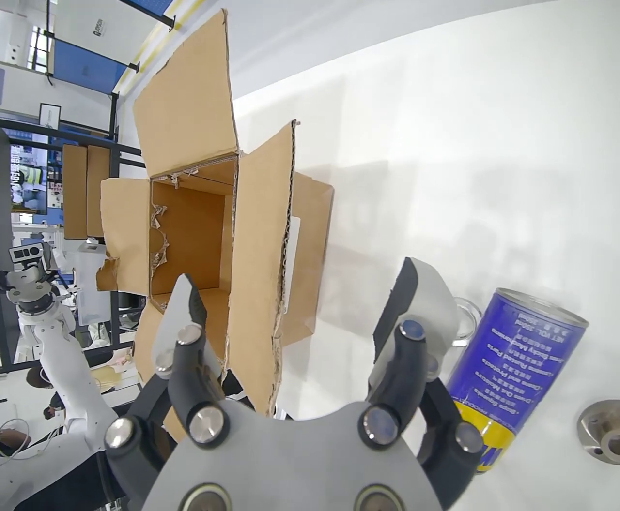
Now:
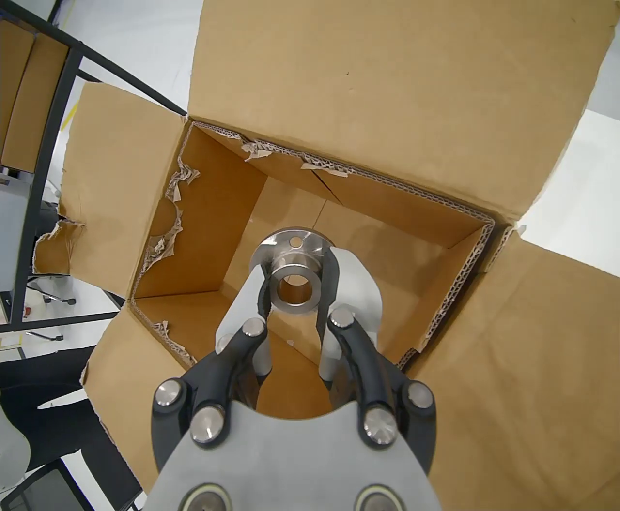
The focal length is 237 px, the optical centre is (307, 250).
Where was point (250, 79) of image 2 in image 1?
[152, 146]
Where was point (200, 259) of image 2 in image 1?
[193, 264]
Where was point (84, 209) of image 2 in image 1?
[115, 248]
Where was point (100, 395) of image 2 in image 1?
[140, 358]
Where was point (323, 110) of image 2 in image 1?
[172, 148]
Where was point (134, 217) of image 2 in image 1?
[139, 245]
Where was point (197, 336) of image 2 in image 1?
hidden
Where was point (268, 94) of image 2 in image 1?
[158, 150]
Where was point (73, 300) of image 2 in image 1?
hidden
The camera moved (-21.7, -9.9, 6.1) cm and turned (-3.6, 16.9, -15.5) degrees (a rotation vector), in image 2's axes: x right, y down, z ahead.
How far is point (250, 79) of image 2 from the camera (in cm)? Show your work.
Same point in image 1: (152, 146)
Lens distortion: too large to triangulate
Depth by eye ~ 19.2 cm
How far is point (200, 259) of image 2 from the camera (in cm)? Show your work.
Same point in image 1: (193, 264)
Lens distortion: small
Corrected for the turn = (193, 264) rotated by (3.6, -16.9, 15.5) degrees = (92, 202)
Parallax in x = 92 - 200 = -108 px
Pixels from centre = 92 - 307 = -215 px
Depth = (focal length * move right - pixels from centre * move ahead) / parallax = (237 * (-21.7) - (-215) * 6.1) / (-108) = (-5142.9 - (-1311.5)) / (-108) = -3831.4 / (-108) = 35.5 cm
